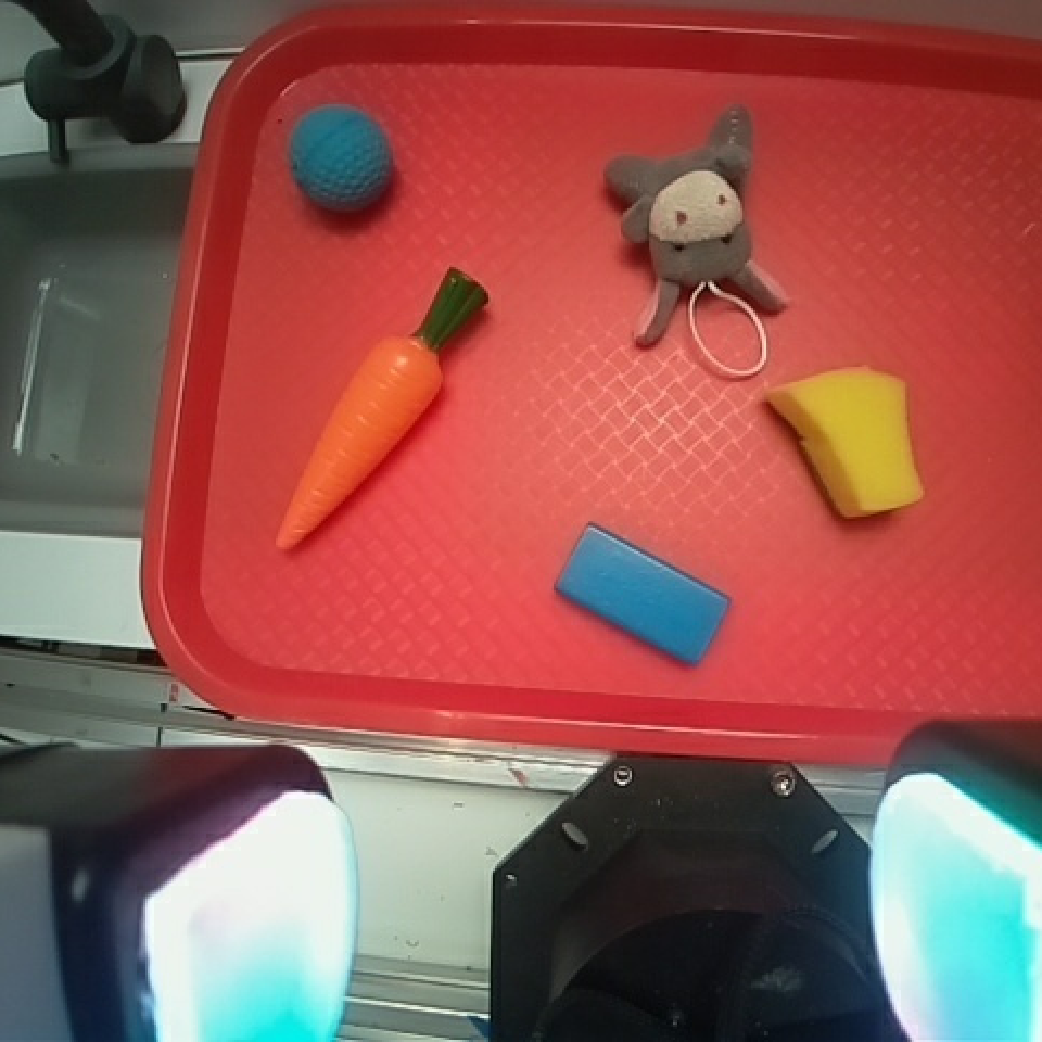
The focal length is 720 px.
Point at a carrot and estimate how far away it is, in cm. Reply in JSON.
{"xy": [374, 413], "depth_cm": 26.9}
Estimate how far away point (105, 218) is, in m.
0.332
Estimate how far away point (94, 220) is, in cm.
33.3
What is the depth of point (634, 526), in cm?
28.3
